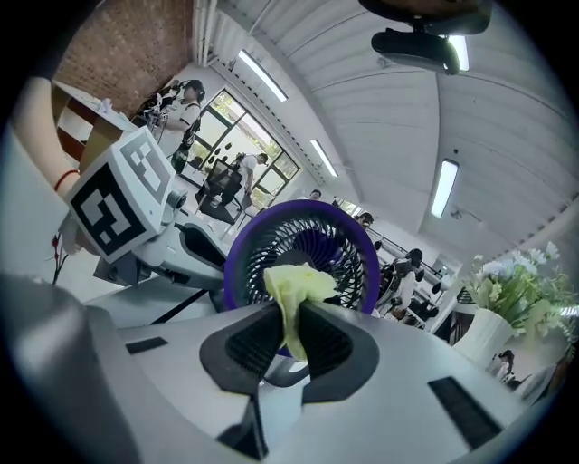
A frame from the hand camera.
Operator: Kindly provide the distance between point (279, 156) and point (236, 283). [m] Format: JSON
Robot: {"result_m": 4.83}
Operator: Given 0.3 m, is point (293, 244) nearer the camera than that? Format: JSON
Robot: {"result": true}
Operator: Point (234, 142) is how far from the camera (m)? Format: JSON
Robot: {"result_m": 3.37}
